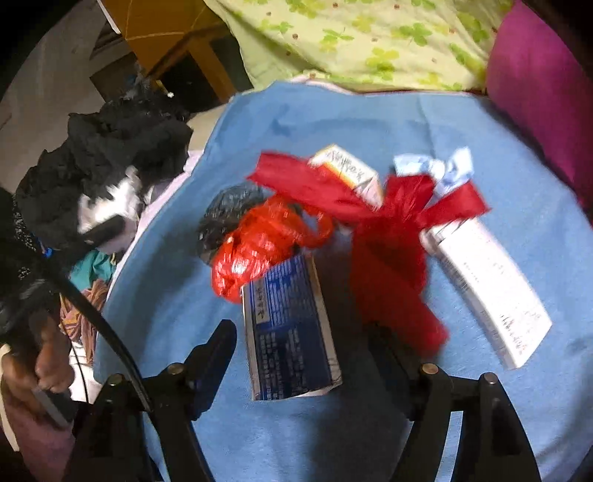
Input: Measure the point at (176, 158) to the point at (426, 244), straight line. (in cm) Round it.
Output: Best guess: 69 cm.
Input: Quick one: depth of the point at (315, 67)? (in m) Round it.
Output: The point at (315, 67) sits about 0.53 m away.
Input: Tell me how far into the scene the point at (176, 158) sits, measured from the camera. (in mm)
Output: The point at (176, 158) sits about 565 mm away.
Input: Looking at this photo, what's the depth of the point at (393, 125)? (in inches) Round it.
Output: About 11 in from the camera.
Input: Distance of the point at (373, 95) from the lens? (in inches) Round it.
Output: I'd say 16 in.
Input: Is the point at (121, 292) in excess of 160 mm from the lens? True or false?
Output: True
